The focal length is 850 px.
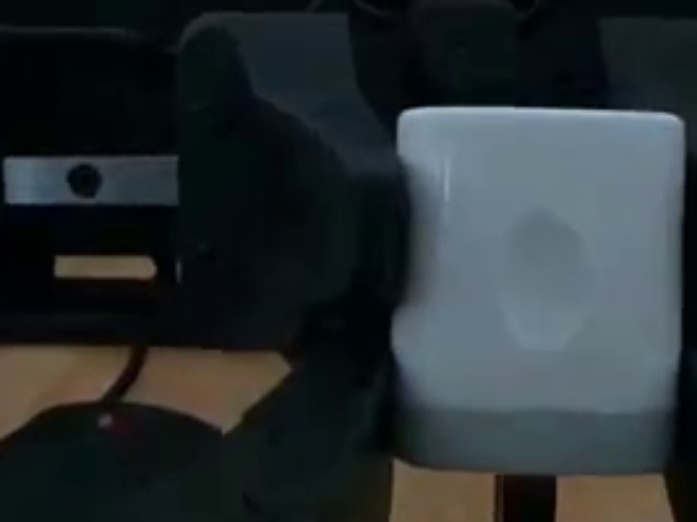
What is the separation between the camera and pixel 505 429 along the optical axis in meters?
0.090

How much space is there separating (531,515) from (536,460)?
19mm

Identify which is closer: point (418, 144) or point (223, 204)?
point (418, 144)

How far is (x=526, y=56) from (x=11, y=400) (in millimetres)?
403

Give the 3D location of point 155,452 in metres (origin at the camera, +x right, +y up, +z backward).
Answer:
(-0.084, -0.084, -0.392)

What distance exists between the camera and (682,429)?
0.286 ft

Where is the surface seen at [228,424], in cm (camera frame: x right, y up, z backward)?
(-6.3, -8.6, -47.0)

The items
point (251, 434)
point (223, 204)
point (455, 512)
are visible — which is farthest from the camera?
point (455, 512)

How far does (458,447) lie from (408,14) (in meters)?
0.116

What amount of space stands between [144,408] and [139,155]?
11.53 inches

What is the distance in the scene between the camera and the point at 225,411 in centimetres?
48.1

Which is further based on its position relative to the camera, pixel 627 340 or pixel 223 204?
pixel 223 204

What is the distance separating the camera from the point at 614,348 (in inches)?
3.45

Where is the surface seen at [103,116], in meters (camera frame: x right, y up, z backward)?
(-0.048, 0.029, -0.171)

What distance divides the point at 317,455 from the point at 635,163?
1.79 inches

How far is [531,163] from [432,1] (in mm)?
102

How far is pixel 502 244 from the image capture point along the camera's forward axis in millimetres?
89

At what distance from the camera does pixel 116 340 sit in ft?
1.819

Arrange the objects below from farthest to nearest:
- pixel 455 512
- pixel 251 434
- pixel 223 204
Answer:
pixel 455 512
pixel 223 204
pixel 251 434

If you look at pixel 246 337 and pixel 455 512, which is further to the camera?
pixel 455 512

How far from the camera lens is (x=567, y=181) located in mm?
88

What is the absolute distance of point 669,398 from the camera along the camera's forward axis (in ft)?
0.285

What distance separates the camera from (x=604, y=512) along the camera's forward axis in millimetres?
389
